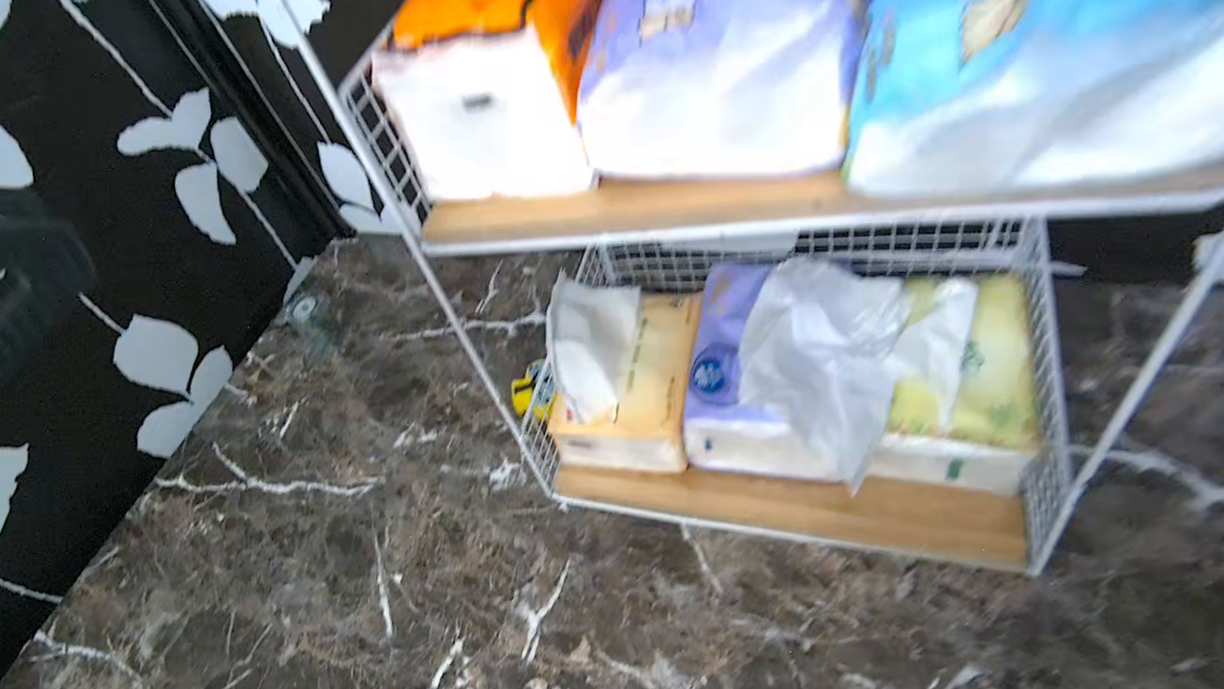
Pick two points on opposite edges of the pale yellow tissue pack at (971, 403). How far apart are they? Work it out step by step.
True size ≈ 13.0 cm
Opposite edges: (944, 482), (1016, 277)
Size in pixels = √((1016 - 944)² + (482 - 277)²) = 217 px
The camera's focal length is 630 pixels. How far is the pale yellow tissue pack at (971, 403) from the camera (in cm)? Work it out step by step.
Depth = focal length × true size / size in pixels = 630 × 13.0 / 217 = 37.7 cm
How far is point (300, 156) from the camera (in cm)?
78.2
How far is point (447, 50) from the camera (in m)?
0.250
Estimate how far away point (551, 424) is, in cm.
45.3
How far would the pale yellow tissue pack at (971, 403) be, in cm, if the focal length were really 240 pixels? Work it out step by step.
Depth = focal length × true size / size in pixels = 240 × 13.0 / 217 = 14.4 cm
